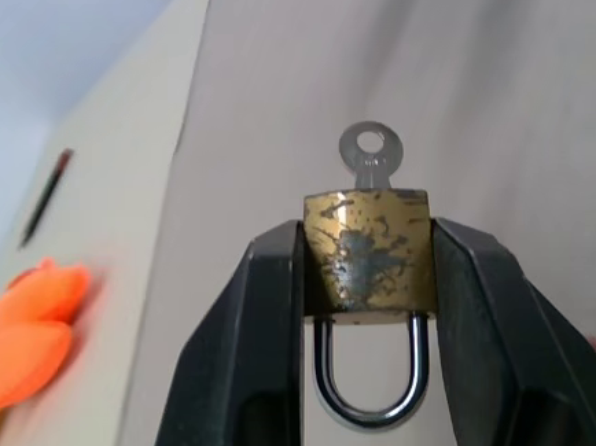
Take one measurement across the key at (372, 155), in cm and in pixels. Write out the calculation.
Real size: about 1.1 cm
Edge pixels: (341, 155), (403, 155)
Size in the image = 403 - 341 = 62 px
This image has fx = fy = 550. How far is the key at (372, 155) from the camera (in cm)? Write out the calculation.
Depth = focal length * real size / size in the image = 550 * 1.1 / 62 = 9.8 cm
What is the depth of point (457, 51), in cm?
20.4
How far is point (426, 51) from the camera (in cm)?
21.8
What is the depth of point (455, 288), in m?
0.080
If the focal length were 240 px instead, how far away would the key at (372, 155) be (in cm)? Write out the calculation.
Depth = focal length * real size / size in the image = 240 * 1.1 / 62 = 4.3 cm
